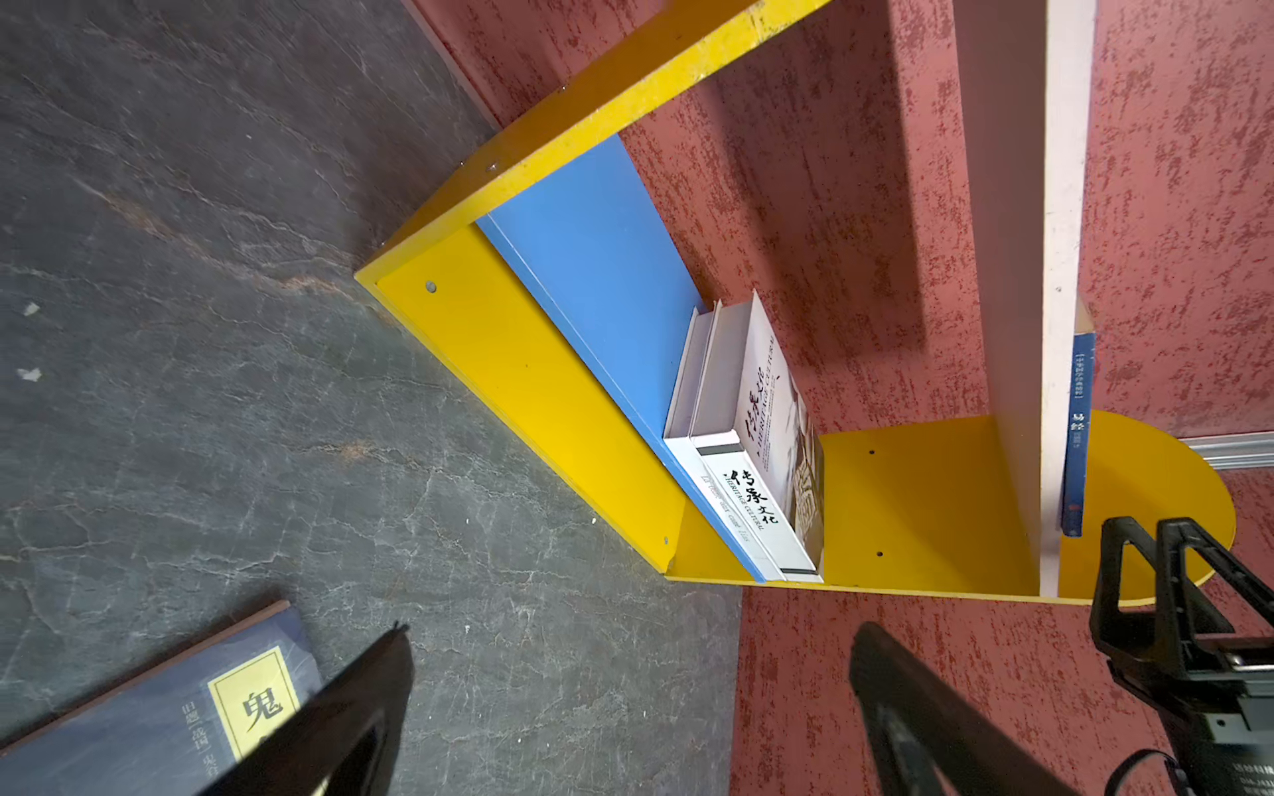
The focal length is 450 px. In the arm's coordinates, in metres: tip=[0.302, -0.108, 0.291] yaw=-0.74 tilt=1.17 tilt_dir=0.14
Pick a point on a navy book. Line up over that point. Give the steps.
Navy book: pixel (170, 731)
Spot straight below the gripper: (202, 593)
Gap right in the picture ≈ -0.002 m
Gap up in the picture ≈ -0.057 m
Picture right, in the arm's axes = (cos(yaw), sin(yaw)) = (cos(-0.74), sin(-0.74)) = (0.738, -0.674)
Picture up, in the arm's axes = (-sin(yaw), cos(yaw)) = (0.674, 0.738)
Move = gap right * picture right + gap up * picture up = -0.002 * (0.738, -0.674) + (-0.057) * (0.674, 0.738) = (-0.040, -0.041) m
New position = tip + move = (0.302, -0.108) + (-0.040, -0.041) = (0.262, -0.149) m
Distance to move = sqrt((-0.040)^2 + (-0.041)^2) = 0.057 m
Already lined up (within 0.02 m)? 0.057 >= 0.02, so no
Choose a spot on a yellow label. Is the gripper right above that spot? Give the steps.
Yellow label: pixel (254, 694)
Spot straight below the gripper: (202, 593)
Gap right in the picture ≈ 0.028 m
Gap up in the picture ≈ -0.048 m
Picture right, in the arm's axes = (cos(yaw), sin(yaw)) = (cos(-0.74), sin(-0.74)) = (0.738, -0.674)
Picture up, in the arm's axes = (-sin(yaw), cos(yaw)) = (0.674, 0.738)
Move = gap right * picture right + gap up * picture up = 0.028 * (0.738, -0.674) + (-0.048) * (0.674, 0.738) = (-0.012, -0.054) m
New position = tip + move = (0.302, -0.108) + (-0.012, -0.054) = (0.290, -0.162) m
Distance to move = sqrt((-0.012)^2 + (-0.054)^2) = 0.055 m
Lined up (within 0.02 m)? 0.055 >= 0.02, so no
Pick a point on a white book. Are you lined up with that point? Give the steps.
White book: pixel (754, 438)
Spot straight below the gripper: (202, 593)
Gap right in the picture ≈ 0.284 m
Gap up in the picture ≈ 0.107 m
Picture right, in the arm's axes = (cos(yaw), sin(yaw)) = (cos(-0.74), sin(-0.74)) = (0.738, -0.674)
Picture up, in the arm's axes = (-sin(yaw), cos(yaw)) = (0.674, 0.738)
Move = gap right * picture right + gap up * picture up = 0.284 * (0.738, -0.674) + 0.107 * (0.674, 0.738) = (0.282, -0.112) m
New position = tip + move = (0.302, -0.108) + (0.282, -0.112) = (0.584, -0.220) m
Distance to move = sqrt(0.282^2 + (-0.112)^2) = 0.303 m
Lined up (within 0.02 m)? 0.303 >= 0.02, so no
